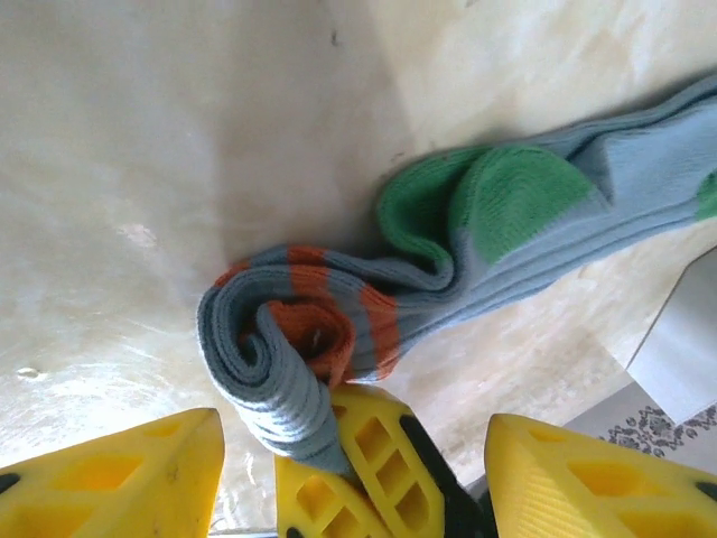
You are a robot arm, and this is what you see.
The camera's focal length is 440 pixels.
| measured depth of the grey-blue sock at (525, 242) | 15 centimetres |
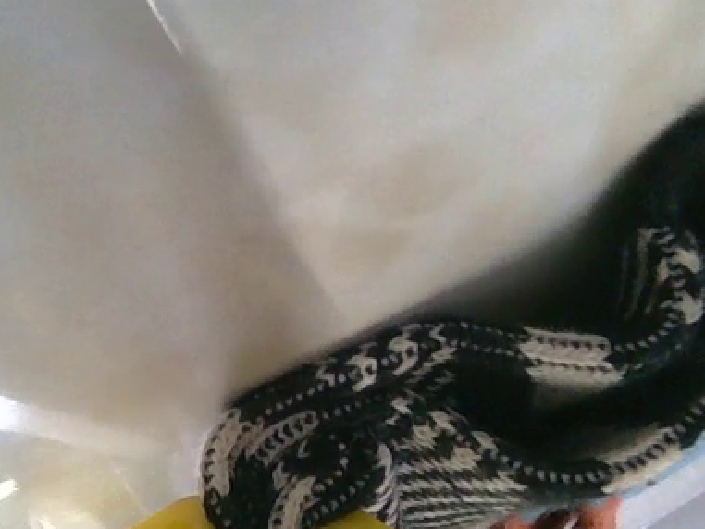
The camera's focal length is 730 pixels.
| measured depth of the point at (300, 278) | 7 centimetres |
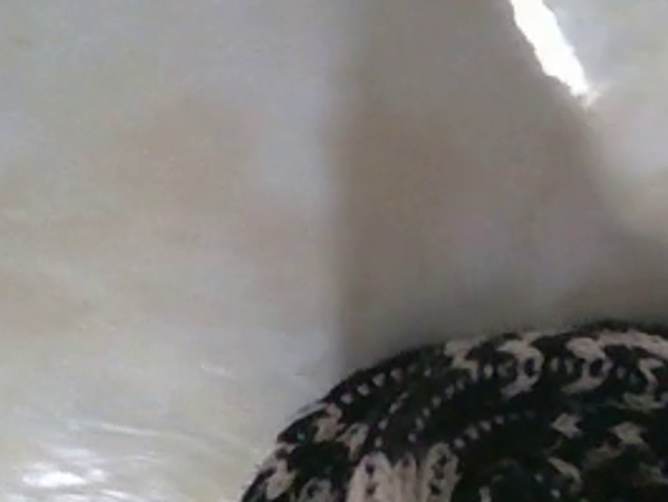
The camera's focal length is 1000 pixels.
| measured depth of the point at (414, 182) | 8 centimetres |
